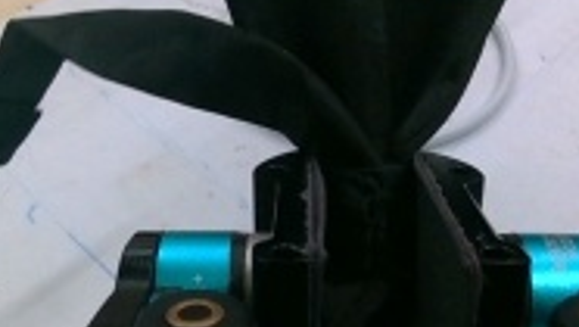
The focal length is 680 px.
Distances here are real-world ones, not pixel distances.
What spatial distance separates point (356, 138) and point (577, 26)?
0.28 m

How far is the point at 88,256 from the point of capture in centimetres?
23.9

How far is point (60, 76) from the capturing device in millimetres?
304

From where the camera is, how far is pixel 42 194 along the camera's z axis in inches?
10.13

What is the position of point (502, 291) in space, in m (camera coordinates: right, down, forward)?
(0.023, 0.014, 0.073)

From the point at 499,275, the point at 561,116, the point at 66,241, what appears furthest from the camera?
the point at 561,116

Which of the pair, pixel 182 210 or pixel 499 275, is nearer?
pixel 499 275

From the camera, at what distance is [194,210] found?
253mm

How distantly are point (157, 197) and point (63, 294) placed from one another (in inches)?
1.95

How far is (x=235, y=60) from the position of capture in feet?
0.28

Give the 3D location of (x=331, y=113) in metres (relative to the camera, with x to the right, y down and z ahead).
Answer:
(0.005, -0.006, 0.085)

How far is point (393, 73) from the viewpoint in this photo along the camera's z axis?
0.09m

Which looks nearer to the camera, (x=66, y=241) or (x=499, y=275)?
(x=499, y=275)

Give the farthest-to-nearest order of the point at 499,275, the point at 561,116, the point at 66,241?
the point at 561,116 → the point at 66,241 → the point at 499,275

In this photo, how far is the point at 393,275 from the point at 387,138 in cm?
1.8

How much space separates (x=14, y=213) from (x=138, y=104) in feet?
0.23

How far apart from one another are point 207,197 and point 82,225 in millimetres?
46

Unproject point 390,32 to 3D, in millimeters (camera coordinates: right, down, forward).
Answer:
(13, -17, 88)

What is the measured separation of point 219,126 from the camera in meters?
0.28

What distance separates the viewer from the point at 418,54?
89mm

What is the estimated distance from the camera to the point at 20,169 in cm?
26.6

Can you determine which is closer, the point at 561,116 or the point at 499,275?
the point at 499,275
